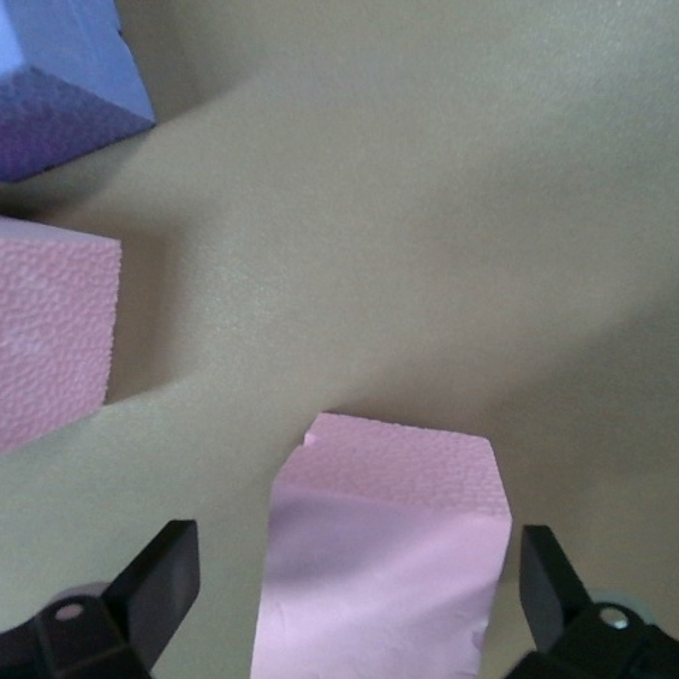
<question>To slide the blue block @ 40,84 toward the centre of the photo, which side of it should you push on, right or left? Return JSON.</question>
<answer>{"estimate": "left"}</answer>
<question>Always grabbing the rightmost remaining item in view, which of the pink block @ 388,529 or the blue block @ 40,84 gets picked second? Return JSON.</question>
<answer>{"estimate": "the blue block"}</answer>
